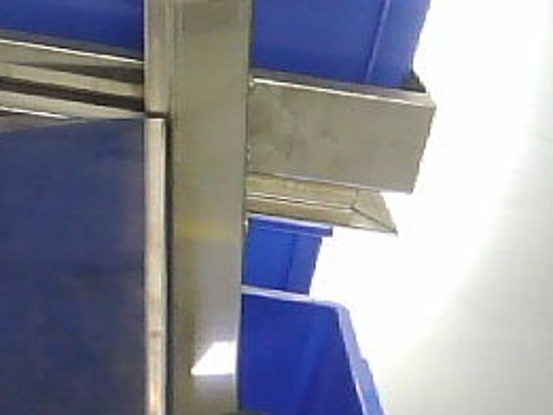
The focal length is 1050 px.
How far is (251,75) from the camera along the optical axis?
709 millimetres

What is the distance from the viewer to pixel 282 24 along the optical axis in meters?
0.733

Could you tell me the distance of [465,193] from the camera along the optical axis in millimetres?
2454

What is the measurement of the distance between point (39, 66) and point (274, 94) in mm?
157

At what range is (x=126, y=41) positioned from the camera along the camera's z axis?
2.386 ft

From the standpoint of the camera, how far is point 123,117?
0.653 meters

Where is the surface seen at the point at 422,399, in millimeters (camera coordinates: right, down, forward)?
(238, 314, 1723)

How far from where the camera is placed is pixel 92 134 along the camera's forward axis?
2.032 ft

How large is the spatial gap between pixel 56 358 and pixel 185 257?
0.892 feet

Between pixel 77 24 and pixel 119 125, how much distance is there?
123 millimetres

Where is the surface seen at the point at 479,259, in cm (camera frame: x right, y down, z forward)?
(41.4, 10.7, 217.4)

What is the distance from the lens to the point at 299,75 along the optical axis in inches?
29.11

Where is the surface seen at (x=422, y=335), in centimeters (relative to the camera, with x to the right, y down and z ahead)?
(26.1, 23.1, 189.6)

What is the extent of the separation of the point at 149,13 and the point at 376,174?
8.05 inches

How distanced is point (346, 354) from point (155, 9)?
64.0 centimetres

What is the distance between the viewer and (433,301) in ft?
6.580

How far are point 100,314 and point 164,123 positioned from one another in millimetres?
231

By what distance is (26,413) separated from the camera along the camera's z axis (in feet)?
1.225
